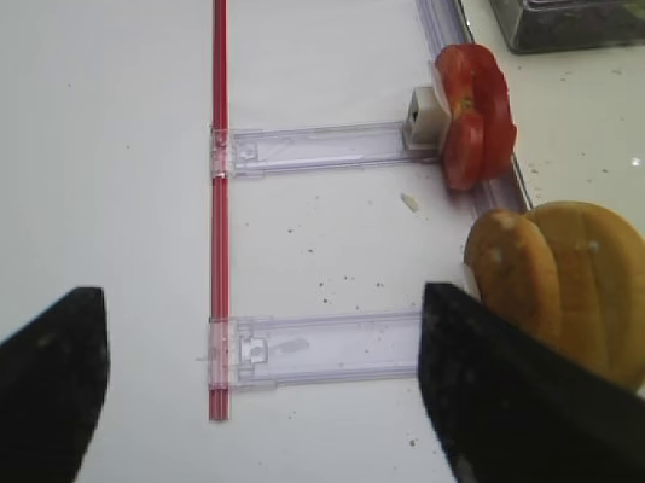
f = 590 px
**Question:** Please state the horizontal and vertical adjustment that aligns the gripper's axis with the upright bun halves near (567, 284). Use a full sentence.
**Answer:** It's 140 millimetres to the right and 69 millimetres down in the gripper's frame.

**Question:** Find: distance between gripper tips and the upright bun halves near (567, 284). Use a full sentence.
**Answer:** From the end effector fingertips to the upright bun halves near (567, 284) it is 205 millimetres.

